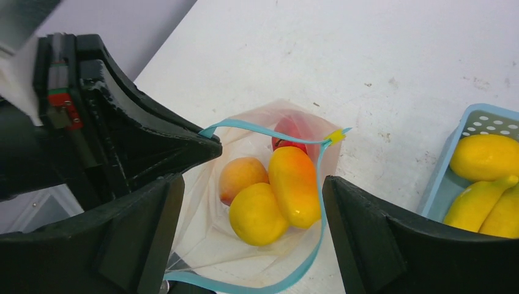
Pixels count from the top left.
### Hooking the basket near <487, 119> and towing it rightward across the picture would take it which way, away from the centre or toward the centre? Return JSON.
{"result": "away from the centre"}

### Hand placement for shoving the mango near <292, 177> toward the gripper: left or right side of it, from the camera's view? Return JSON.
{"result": "right"}

